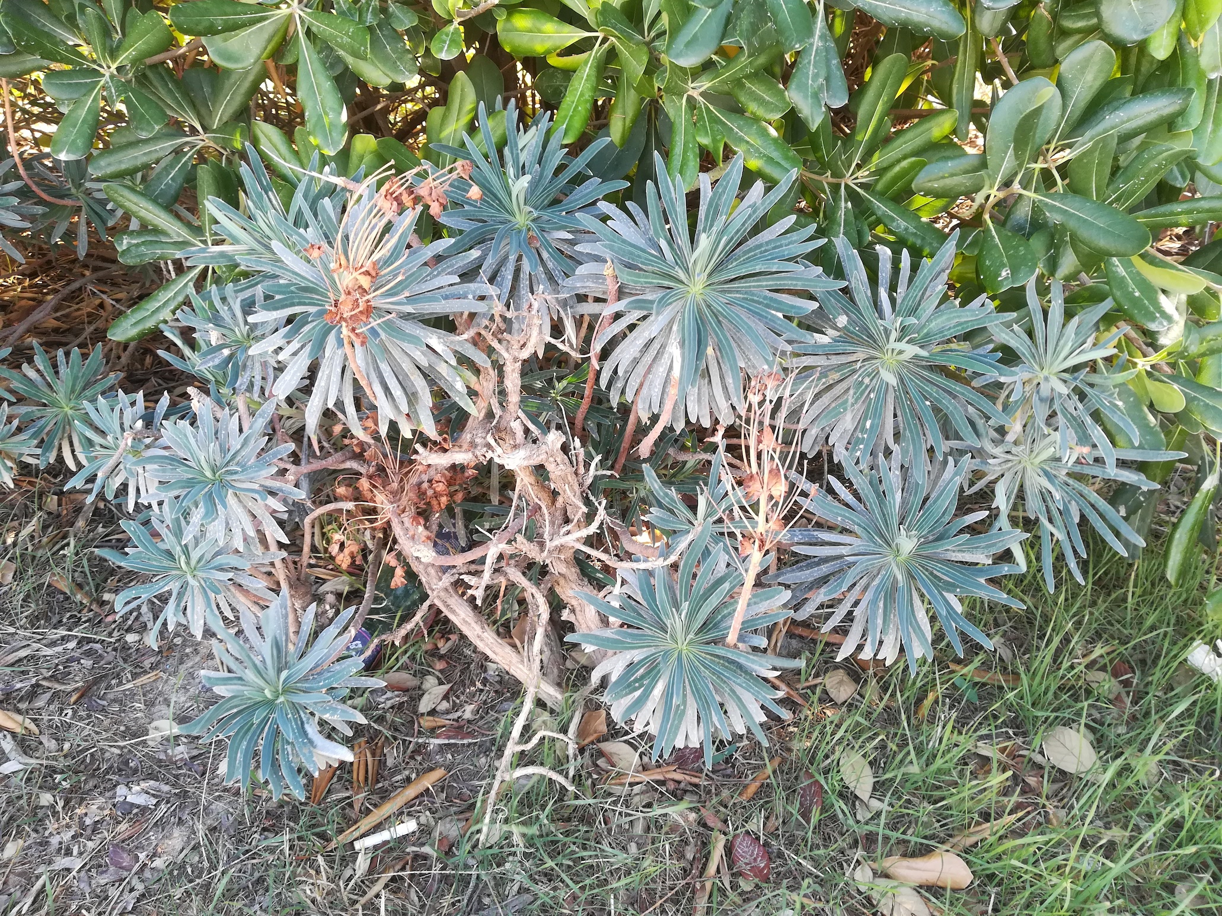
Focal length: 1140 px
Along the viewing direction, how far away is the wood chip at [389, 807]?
841 mm
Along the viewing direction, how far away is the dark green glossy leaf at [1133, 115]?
693 mm
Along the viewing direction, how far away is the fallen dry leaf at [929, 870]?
802 mm
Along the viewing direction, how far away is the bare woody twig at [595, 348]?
710 mm
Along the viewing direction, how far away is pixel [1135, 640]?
933 mm
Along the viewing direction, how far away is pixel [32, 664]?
944 mm
